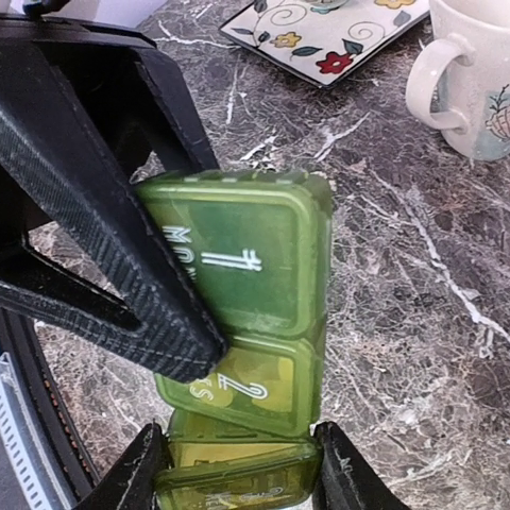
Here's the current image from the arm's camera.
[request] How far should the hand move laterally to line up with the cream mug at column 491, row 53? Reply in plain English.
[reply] Probably 13.9 cm right.
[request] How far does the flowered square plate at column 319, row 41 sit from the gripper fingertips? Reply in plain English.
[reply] It's 39.2 cm.
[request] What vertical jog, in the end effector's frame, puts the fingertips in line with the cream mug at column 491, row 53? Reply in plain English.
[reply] Shift 12.5 cm up.
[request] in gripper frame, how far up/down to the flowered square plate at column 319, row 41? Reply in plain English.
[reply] Go 14.9 cm up.
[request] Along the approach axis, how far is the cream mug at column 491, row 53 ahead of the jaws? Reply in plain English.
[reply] I'd say 12.0 cm.
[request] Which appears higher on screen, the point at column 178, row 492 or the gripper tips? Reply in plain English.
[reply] The gripper tips are higher in the photo.
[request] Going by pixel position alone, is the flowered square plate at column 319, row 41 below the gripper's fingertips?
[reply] No.
